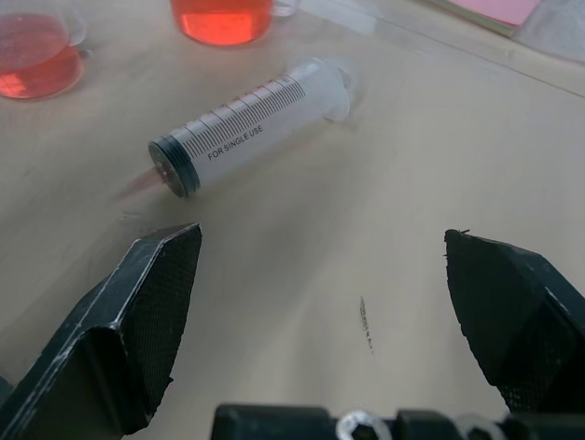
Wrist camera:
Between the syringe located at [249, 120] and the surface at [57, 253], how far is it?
125 mm
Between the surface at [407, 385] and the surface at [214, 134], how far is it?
159 mm
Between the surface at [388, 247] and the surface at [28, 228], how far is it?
192 mm
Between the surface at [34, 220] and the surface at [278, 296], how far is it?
137 mm
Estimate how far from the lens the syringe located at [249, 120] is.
214 mm
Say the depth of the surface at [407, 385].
159 mm
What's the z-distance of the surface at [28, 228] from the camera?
189 mm
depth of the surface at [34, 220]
192 mm
